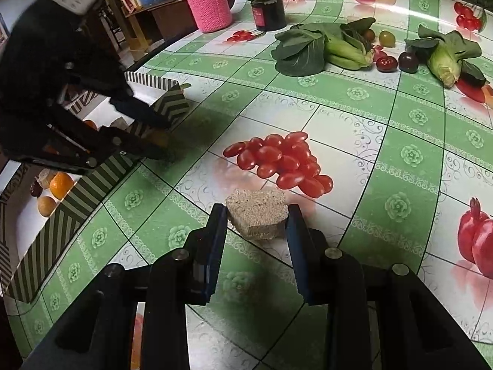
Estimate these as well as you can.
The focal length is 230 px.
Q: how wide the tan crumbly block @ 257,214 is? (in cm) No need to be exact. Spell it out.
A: three centimetres
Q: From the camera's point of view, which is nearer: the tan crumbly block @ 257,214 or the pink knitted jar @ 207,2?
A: the tan crumbly block
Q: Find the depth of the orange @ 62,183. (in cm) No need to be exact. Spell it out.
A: nineteen centimetres
